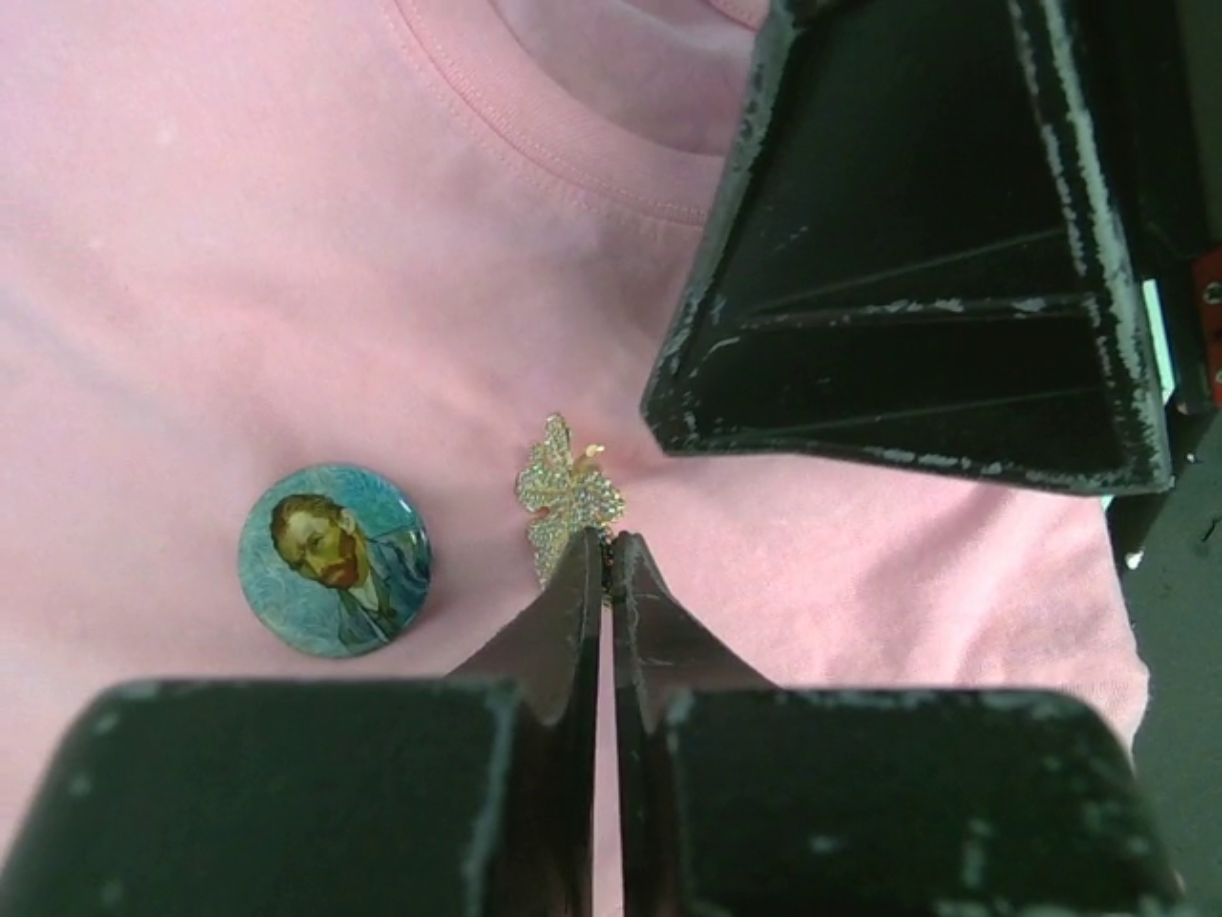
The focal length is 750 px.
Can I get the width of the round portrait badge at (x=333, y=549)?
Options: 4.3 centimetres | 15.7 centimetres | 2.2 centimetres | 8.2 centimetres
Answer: 4.3 centimetres
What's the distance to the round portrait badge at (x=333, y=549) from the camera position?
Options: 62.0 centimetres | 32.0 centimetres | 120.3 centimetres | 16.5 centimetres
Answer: 16.5 centimetres
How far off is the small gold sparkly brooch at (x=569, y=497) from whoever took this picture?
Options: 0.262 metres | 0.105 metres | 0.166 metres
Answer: 0.166 metres
